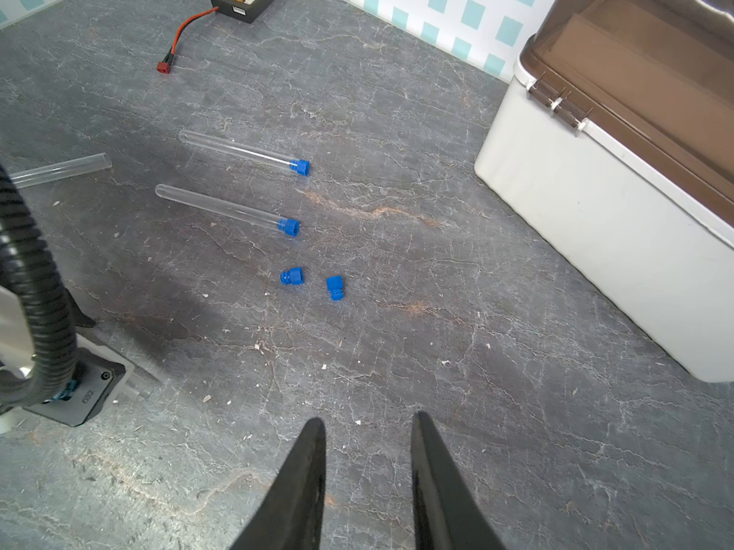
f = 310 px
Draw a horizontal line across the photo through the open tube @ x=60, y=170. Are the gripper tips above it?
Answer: no
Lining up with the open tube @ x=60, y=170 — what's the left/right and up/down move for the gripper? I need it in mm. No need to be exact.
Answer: left: 335 mm; up: 25 mm
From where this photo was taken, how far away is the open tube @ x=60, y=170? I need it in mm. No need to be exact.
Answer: roughly 336 mm
